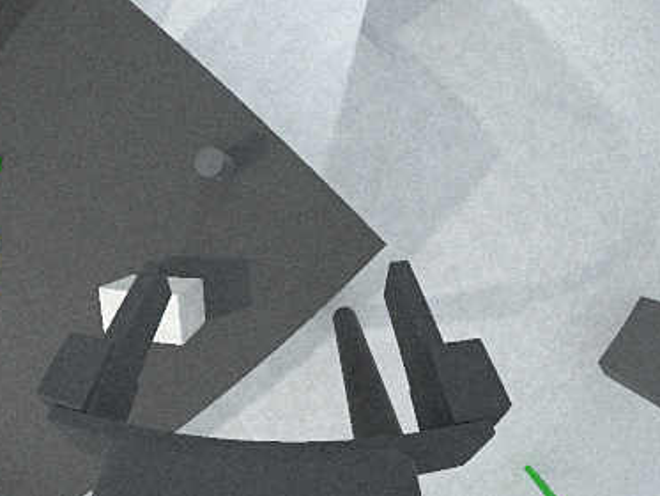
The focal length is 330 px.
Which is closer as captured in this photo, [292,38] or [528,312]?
[292,38]

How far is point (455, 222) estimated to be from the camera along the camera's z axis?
4.023ft

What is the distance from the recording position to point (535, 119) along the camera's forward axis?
3.923 ft

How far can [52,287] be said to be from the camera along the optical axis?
0.401 m

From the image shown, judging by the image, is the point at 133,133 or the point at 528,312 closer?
the point at 133,133

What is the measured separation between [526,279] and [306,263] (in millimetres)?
1236

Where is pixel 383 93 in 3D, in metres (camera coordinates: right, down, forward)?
(0.210, -0.575, 1.151)

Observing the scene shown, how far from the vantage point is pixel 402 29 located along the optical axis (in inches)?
44.13

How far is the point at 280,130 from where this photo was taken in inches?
45.22

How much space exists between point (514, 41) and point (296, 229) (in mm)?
1456

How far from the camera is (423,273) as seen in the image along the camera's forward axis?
1.243m

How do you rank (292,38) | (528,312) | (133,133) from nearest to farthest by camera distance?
(133,133) < (292,38) < (528,312)

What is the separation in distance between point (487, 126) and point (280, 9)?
3.163ft

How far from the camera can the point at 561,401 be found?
54.52 inches

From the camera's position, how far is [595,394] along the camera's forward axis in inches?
55.37

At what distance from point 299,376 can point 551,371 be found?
122.7 centimetres

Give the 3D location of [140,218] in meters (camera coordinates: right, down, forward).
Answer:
(-0.254, -0.035, 0.397)
